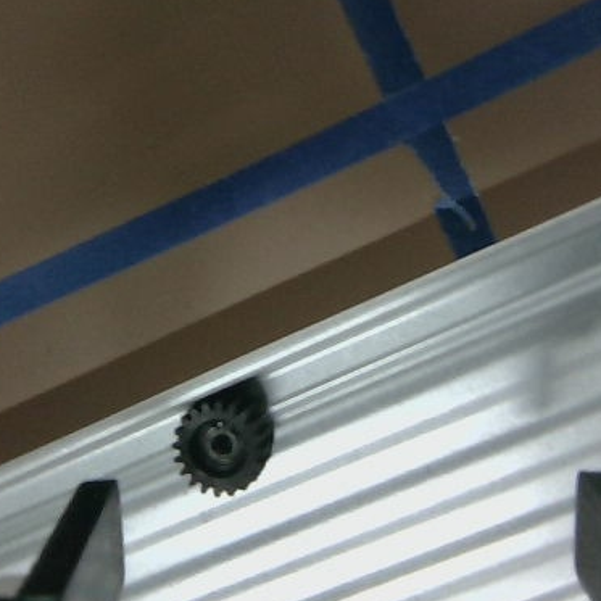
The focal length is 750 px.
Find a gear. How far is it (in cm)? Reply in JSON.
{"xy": [226, 437], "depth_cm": 16.8}
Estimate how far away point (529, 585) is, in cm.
17.6
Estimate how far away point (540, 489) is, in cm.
17.2
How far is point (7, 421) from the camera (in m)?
0.18
